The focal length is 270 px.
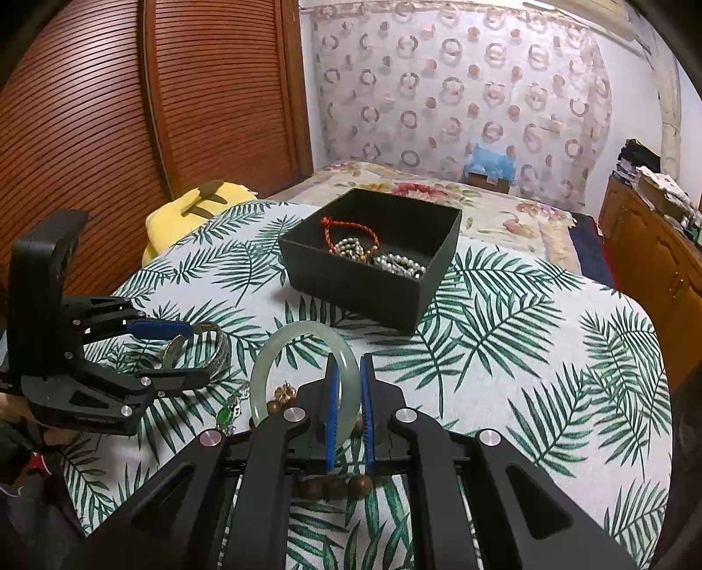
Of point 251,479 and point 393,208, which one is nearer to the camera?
point 251,479

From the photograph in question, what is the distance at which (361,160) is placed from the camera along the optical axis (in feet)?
6.76

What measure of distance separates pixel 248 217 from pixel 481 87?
191.7 cm

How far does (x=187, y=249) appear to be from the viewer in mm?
346

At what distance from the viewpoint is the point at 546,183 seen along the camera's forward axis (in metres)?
1.45

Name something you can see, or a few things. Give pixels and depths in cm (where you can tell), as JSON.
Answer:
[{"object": "pale green jade bangle", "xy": [299, 342]}, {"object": "red cord bracelet", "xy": [347, 230]}, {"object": "black box", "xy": [351, 281], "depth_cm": 20.4}]

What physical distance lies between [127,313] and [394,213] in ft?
0.92

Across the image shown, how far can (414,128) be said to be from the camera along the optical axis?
1.70 metres

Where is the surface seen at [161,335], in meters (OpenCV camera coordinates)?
(-0.157, 0.033, 0.184)

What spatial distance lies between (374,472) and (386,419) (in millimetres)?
19

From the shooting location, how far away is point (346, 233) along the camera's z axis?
31.1 centimetres

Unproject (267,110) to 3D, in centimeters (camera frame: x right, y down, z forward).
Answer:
(-37.6, -85.4, 98.6)

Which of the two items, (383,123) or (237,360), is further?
(383,123)

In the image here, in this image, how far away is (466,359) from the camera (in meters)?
0.18

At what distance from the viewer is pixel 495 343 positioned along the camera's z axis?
7.57 inches

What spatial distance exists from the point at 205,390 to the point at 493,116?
2125 mm

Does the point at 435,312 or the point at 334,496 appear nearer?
the point at 334,496

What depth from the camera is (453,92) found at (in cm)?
139.6
